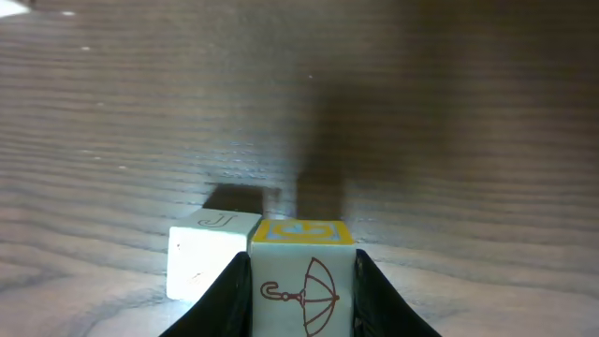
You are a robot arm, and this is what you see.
Prompt: For this image, is the umbrella block located at [301, 280] less than 30 mm away from the camera?
Response: no

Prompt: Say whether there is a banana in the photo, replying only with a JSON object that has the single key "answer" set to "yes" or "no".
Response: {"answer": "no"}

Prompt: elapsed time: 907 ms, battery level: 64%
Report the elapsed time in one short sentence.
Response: The elapsed time is 907 ms.

Prompt: Is the camera more than 90 mm away from the surface at [421, 226]?
Response: yes

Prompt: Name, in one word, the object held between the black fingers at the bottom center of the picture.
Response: Block

Prompt: Work out whether the surface at [519, 193] or the surface at [52, 303] is the more distant one.
Response: surface at [52, 303]

Prompt: Say the depth of the surface at [495, 320]. (Unit: millimetres) Roughly is fine. Digits only.
Response: 136

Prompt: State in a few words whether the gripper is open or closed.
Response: Closed around an object

